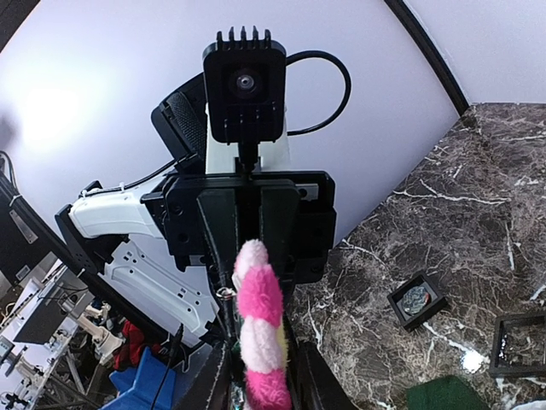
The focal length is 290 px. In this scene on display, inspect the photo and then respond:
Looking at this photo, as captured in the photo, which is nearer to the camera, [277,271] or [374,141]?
[277,271]

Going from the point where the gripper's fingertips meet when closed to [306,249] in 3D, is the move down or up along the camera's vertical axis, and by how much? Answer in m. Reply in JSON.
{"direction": "up", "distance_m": 0.026}

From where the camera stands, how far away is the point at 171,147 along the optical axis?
0.249m

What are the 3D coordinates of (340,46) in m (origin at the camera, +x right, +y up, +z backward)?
(0.174, 0.366, -0.590)

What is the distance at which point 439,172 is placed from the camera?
538 millimetres

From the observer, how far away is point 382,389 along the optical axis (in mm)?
304

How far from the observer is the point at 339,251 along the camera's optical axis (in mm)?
614

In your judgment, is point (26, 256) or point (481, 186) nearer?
point (481, 186)

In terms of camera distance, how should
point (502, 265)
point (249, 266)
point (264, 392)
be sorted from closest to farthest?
1. point (264, 392)
2. point (249, 266)
3. point (502, 265)

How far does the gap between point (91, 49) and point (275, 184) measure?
62.0 cm

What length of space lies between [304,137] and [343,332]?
40.4 centimetres

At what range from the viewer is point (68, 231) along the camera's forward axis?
1.156ft

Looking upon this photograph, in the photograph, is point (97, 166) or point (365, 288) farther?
point (97, 166)

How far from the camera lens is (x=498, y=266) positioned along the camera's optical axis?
0.299 m

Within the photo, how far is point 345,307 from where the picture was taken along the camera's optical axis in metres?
0.473

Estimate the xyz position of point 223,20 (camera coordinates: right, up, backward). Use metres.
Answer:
(-0.091, 0.396, -0.538)

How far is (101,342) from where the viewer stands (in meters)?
1.057

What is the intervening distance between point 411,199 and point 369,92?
0.267m

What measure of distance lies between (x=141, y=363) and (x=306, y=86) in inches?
29.52

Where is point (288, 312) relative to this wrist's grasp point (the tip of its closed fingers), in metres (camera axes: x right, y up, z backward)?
(0.048, -0.169, -0.486)

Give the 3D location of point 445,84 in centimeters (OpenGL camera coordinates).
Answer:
(47.9, 32.2, -62.8)

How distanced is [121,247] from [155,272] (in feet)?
0.220

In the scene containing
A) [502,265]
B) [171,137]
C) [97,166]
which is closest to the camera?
[171,137]

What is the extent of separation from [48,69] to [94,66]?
0.127 m

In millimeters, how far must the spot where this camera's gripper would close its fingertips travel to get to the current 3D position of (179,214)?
94

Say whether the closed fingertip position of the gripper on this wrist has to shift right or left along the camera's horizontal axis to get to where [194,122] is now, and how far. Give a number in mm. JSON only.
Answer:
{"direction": "left", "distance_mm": 57}

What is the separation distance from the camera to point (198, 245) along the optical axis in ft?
0.560
